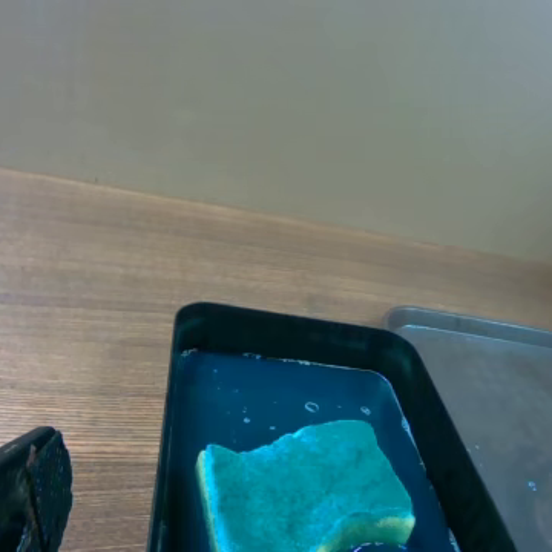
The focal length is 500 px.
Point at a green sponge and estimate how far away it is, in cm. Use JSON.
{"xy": [304, 496], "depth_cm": 25.5}
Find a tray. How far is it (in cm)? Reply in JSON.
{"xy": [528, 382], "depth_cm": 47.3}
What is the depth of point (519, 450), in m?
0.386
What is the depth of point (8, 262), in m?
0.399
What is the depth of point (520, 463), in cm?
37.3
